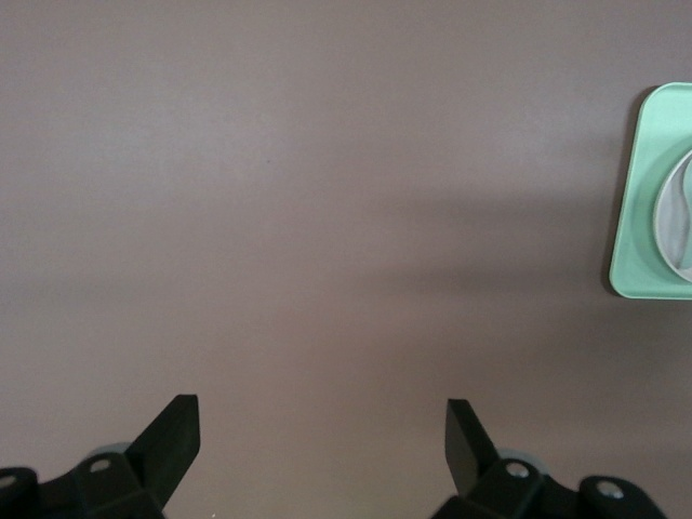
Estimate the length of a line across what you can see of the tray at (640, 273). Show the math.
Physical size ~ 25.6 cm
Edges: (650, 93), (650, 297)
Size in pixels = 297 - 93 = 204 px
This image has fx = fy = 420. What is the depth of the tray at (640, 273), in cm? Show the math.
Distance from the camera = focal length * physical size / size in pixels = 420 * 25.6 / 204 = 52.7 cm
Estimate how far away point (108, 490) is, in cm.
9.4
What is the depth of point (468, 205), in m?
0.517
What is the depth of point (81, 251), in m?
0.507
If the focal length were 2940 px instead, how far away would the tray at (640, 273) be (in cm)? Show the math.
Distance from the camera = focal length * physical size / size in pixels = 2940 * 25.6 / 204 = 368.9 cm
